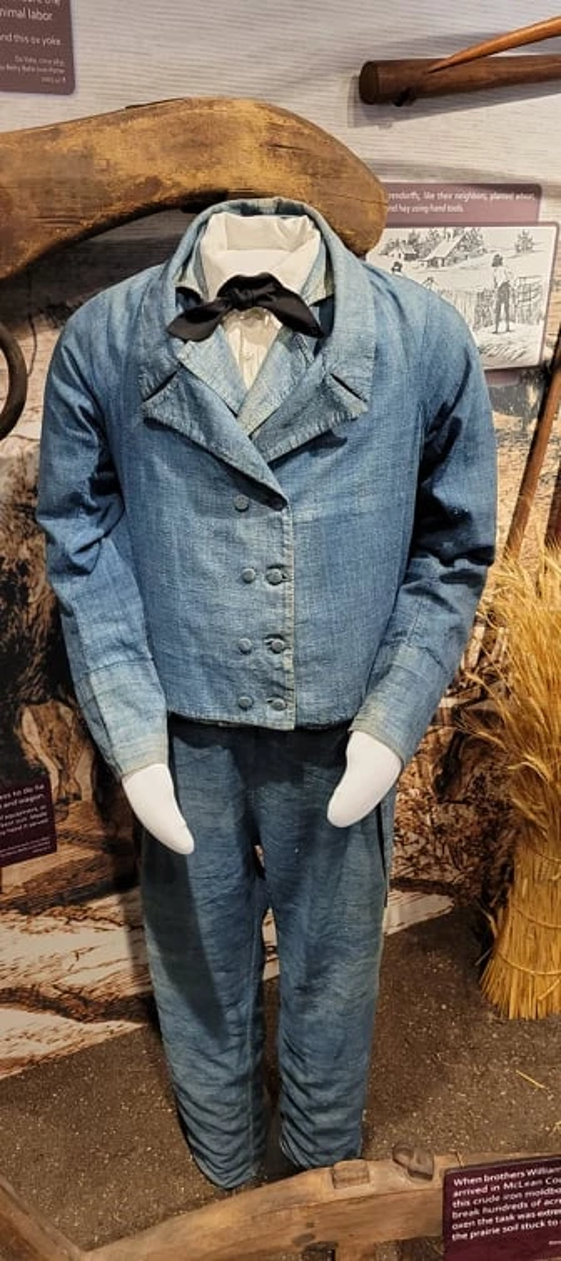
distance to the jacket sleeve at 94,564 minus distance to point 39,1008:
-0.7 meters.
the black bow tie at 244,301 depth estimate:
2.1 meters.
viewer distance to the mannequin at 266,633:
2.2 meters.
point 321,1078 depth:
2.6 meters.
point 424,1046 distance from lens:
3.0 meters.
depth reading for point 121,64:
2.4 meters.
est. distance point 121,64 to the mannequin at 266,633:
0.9 meters.
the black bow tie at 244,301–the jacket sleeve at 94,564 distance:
0.4 meters.
